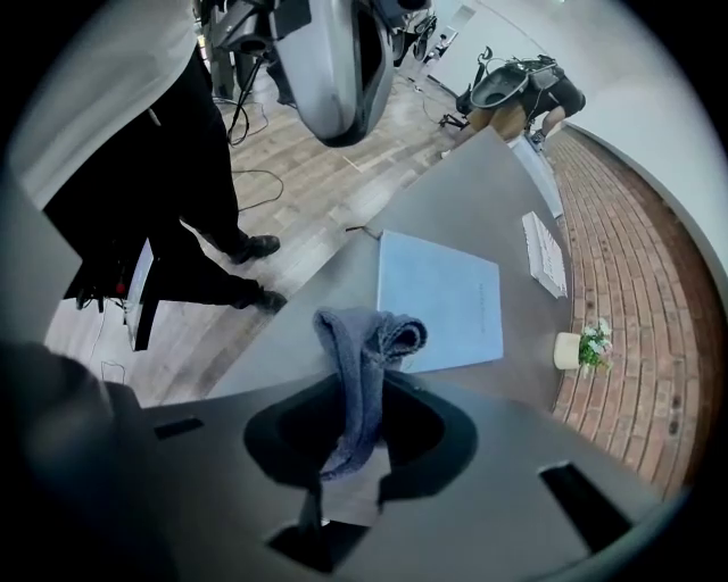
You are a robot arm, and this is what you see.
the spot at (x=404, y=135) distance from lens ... 134 centimeters
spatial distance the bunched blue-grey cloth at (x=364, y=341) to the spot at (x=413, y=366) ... 9 centimeters
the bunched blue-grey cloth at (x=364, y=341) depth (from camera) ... 10 centimeters
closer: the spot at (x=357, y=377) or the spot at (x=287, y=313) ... the spot at (x=357, y=377)
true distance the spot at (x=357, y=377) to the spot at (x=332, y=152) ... 144 centimeters
